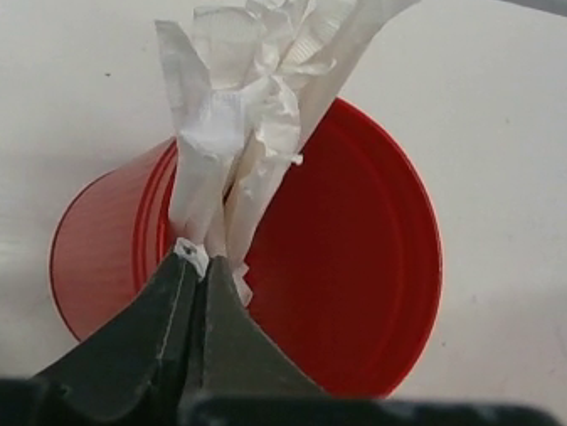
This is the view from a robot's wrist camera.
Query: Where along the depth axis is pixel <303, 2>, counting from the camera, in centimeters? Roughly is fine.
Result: Roughly 15 cm
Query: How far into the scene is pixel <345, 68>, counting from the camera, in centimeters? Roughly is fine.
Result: Roughly 15 cm
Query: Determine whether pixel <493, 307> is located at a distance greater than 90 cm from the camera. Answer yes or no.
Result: No
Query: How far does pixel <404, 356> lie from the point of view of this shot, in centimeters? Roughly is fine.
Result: Roughly 23 cm
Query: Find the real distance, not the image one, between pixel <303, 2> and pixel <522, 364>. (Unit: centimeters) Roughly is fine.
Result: Roughly 38 cm
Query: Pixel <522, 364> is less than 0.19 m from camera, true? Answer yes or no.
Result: No
